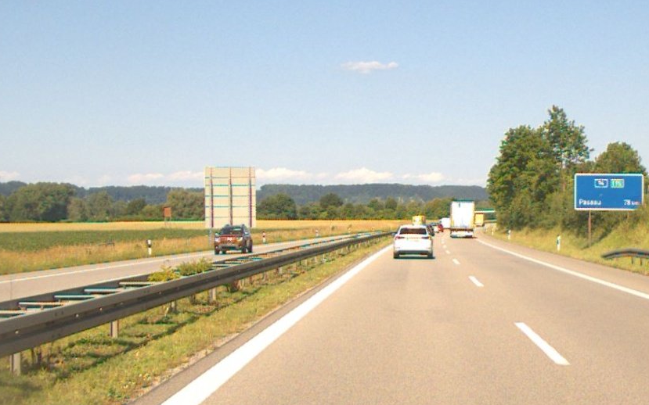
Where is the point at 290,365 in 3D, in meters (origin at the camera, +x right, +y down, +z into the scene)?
(-0.36, 1.67, 13.57)

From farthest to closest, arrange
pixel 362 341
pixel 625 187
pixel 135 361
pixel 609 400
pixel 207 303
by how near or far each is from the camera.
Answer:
pixel 625 187 → pixel 207 303 → pixel 362 341 → pixel 135 361 → pixel 609 400

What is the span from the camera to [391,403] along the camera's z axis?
10.7 metres

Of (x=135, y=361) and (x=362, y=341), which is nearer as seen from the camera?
(x=135, y=361)

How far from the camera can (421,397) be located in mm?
11162

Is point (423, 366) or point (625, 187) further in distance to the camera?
point (625, 187)

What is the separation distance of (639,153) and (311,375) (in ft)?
226

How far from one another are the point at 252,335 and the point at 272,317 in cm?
343

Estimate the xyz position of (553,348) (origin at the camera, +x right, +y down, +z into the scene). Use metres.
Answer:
(2.83, 1.72, 15.45)

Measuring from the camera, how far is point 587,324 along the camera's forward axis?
18.9 meters

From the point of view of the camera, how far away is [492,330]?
59.3ft

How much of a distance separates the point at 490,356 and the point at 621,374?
6.26 feet

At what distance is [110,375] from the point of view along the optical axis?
1225 centimetres

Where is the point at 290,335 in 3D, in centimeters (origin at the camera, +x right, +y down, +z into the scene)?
(-46, 172, 1711)

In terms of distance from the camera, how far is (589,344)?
1591 cm

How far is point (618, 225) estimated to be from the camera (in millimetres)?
71400

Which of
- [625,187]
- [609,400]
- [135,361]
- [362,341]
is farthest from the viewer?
[625,187]

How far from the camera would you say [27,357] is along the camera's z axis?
12.5 metres

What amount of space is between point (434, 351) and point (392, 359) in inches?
45.2

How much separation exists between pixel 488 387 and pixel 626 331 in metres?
7.02

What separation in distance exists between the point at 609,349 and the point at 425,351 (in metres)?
2.28

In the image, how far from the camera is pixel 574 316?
20.8 m

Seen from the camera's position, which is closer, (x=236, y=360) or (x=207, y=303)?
(x=236, y=360)
